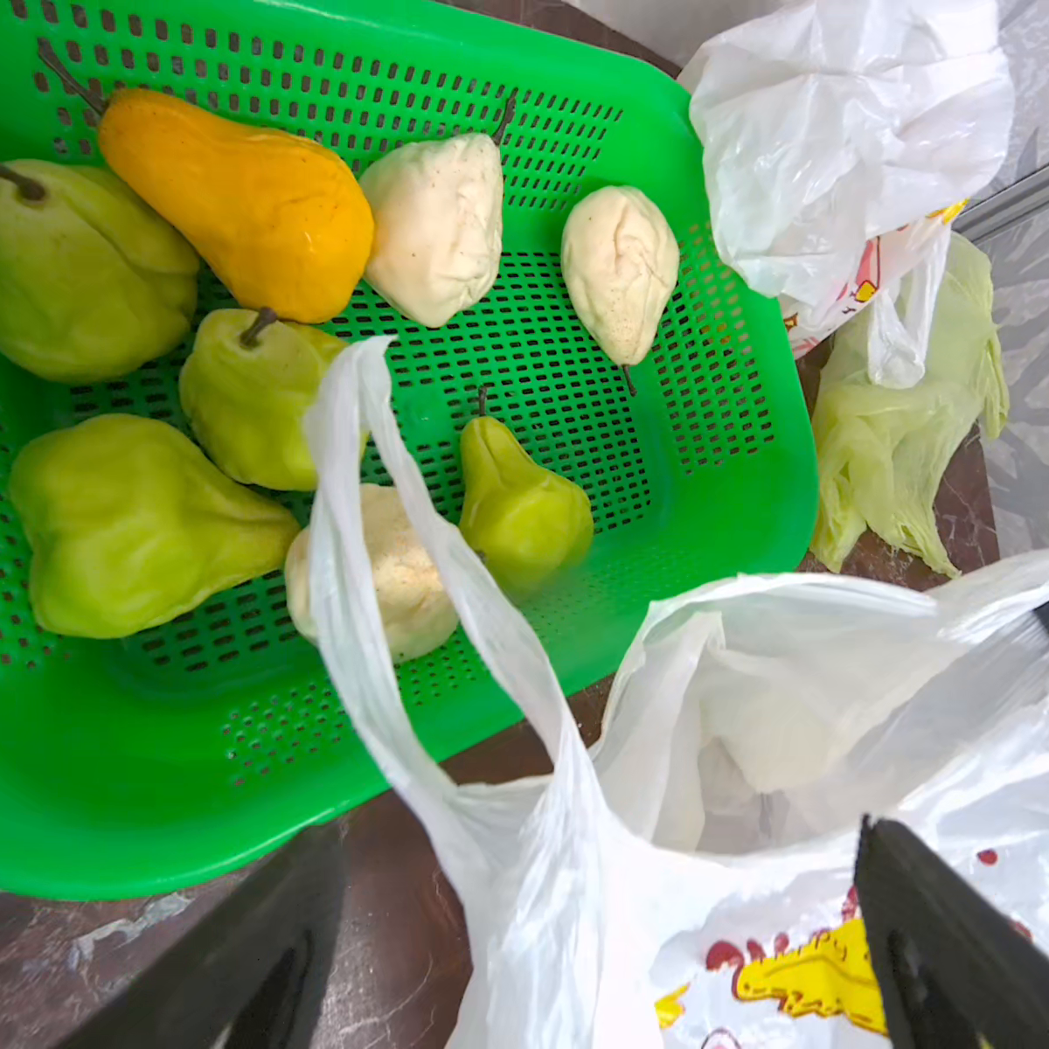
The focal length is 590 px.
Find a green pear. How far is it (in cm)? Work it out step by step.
Position in the image: (75, 267)
Edge pixels: (58, 381), (78, 168)
Apparent size = sqrt((78 - 58)^2 + (381 - 168)^2) = 214 px
Physical size ≈ 6.7 cm
Depth = focal length * physical size / apparent size = 590 * 6.7 / 214 = 18.5 cm
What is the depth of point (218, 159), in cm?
20.9
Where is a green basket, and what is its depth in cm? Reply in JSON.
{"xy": [87, 770], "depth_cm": 17.2}
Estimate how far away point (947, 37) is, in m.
0.303
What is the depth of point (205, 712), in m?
0.234
